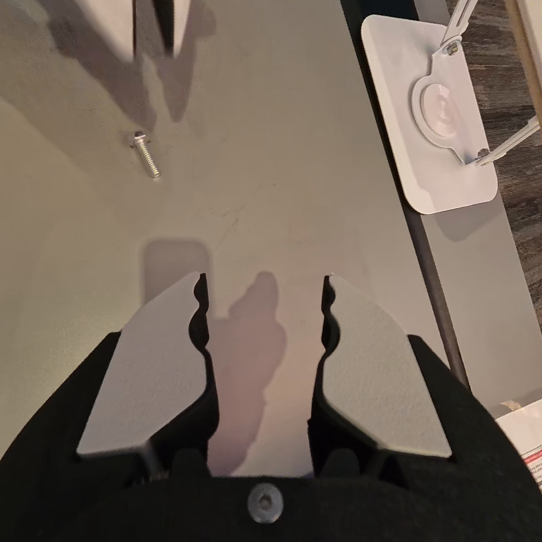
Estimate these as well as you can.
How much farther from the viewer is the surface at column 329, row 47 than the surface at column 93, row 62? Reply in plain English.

Roughly 94 millimeters.

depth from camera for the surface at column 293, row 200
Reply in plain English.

Approximately 277 millimeters.

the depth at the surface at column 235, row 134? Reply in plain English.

Roughly 266 millimeters from the viewpoint.

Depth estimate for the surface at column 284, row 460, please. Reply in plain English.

Estimated at 228 millimeters.

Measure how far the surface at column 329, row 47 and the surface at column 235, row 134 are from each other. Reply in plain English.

That's roughly 154 millimeters.

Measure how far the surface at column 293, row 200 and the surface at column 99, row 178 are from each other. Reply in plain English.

It comes to 156 millimeters.

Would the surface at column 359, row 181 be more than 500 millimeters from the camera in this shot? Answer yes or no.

no

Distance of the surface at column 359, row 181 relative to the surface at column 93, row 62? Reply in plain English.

That's roughly 242 millimeters.

